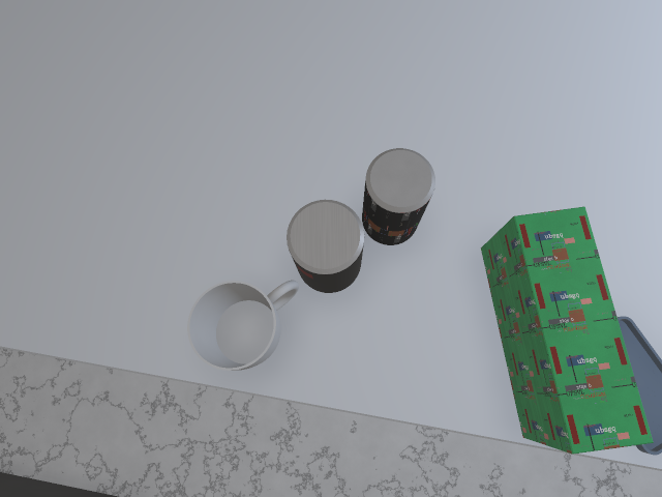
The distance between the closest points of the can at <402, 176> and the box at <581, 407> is 77 mm.
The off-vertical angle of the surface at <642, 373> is 90 deg.
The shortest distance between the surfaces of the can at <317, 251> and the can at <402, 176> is 18 mm.
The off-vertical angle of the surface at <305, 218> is 90 deg.
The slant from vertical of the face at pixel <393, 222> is 0 deg.
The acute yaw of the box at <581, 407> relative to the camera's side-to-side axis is 82 deg.
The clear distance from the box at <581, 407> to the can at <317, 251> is 139 mm.
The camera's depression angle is 75 deg.
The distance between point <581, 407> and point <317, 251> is 262 mm.
